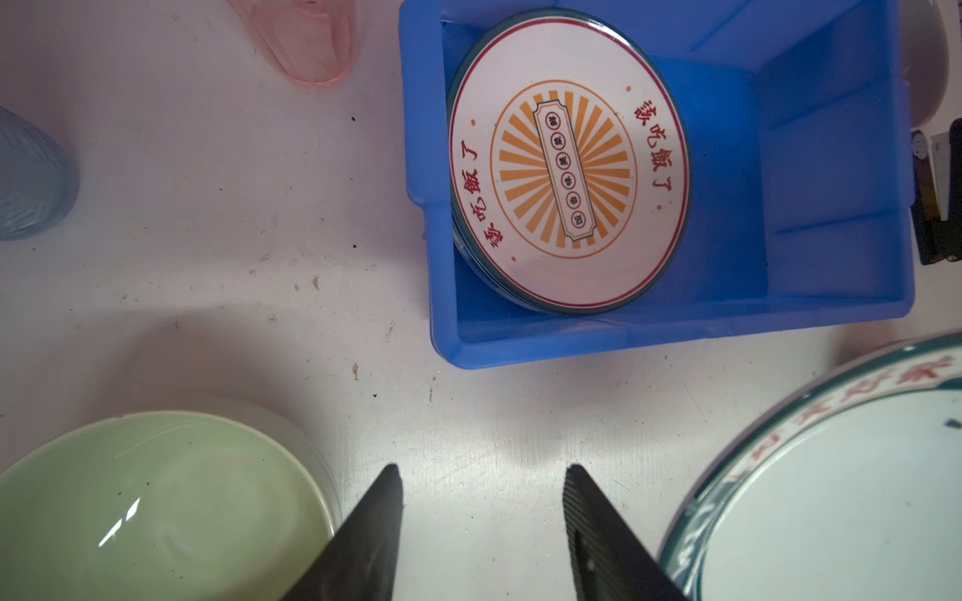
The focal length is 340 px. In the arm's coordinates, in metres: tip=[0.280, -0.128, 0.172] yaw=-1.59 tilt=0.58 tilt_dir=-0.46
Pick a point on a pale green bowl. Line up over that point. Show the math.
Pale green bowl: pixel (162, 504)
Going straight down, the gripper lands at: (420, 381)
Error right in the picture ≈ -0.157 m
Error up in the picture ≈ -0.062 m
Picture right, in the arm's axes = (cos(yaw), sin(yaw)) = (cos(-1.59), sin(-1.59)) = (-0.019, -1.000)
Picture up, in the arm's axes = (-sin(yaw), cos(yaw)) = (1.000, -0.019)
Move = error right · picture right + error up · picture up = -0.157 · (-0.019, -1.000) + (-0.062) · (1.000, -0.019) = (-0.059, 0.158) m
Goal = tip + move = (0.280, -0.128) + (-0.059, 0.158) = (0.221, 0.030) m
Length of the move = √((-0.059)² + 0.158²) = 0.169 m
Already lined up (within 0.02 m)? 0.169 ≥ 0.02, so no
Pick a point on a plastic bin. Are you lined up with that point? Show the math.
Plastic bin: pixel (783, 76)
Going straight down, the gripper lands at: (420, 381)
Error right in the picture ≈ 0.333 m
Error up in the picture ≈ 0.256 m
Picture right, in the arm's axes = (cos(yaw), sin(yaw)) = (cos(-1.59), sin(-1.59)) = (-0.019, -1.000)
Picture up, in the arm's axes = (-sin(yaw), cos(yaw)) = (1.000, -0.019)
Move = error right · picture right + error up · picture up = 0.333 · (-0.019, -1.000) + 0.256 · (1.000, -0.019) = (0.250, -0.338) m
Goal = tip + move = (0.280, -0.128) + (0.250, -0.338) = (0.530, -0.466) m
Length of the move = √(0.250² + (-0.338)²) = 0.420 m
Lined up (within 0.02 m)? 0.420 ≥ 0.02, so no
